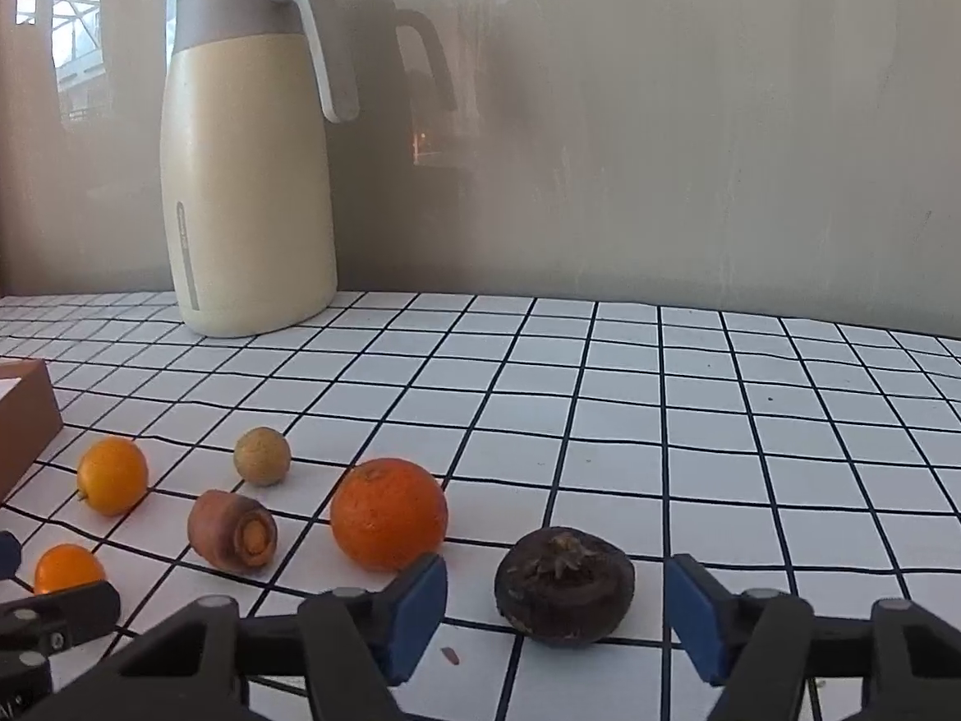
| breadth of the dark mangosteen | 4.3 cm |
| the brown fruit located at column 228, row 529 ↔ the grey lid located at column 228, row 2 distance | 35.3 cm |
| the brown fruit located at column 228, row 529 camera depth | 19.4 cm |
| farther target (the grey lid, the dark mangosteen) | the grey lid |
